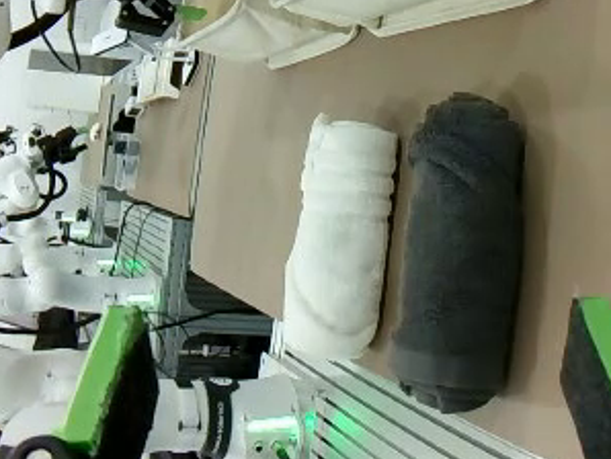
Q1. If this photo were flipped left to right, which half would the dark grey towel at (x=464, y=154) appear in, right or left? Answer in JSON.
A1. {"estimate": "left"}

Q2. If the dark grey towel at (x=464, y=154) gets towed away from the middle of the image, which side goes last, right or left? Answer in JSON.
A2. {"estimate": "left"}

